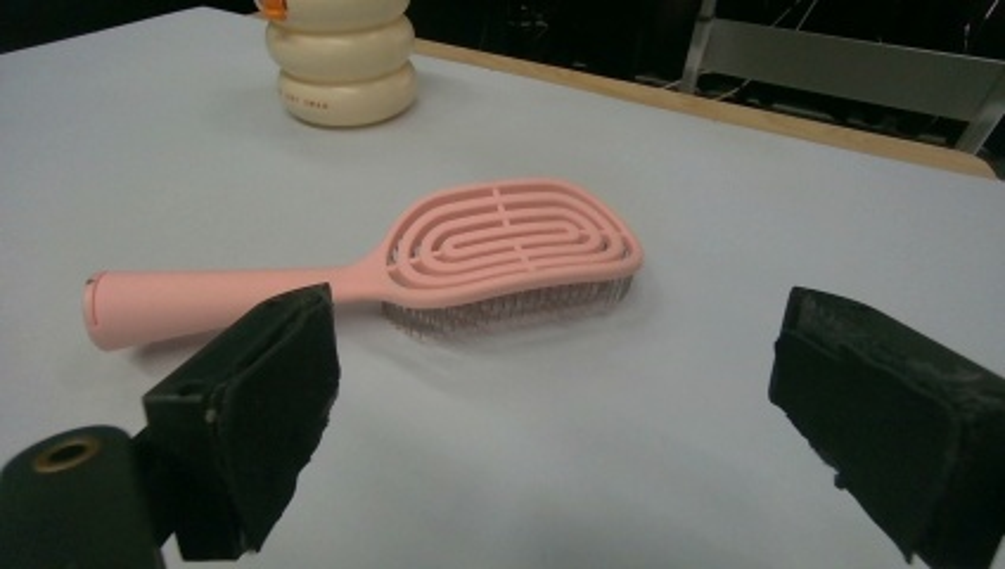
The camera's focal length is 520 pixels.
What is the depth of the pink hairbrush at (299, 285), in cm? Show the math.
Real size ≈ 21.4 cm
Edges: (86, 323), (627, 229)
Size in the image = √((627 - 86)² + (323 - 229)²) = 549 px
Depth = focal length · real size / size in the image = 520 · 21.4 / 549 = 20.3 cm
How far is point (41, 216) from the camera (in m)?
0.281
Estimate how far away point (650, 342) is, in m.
0.222
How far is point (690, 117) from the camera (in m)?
0.403
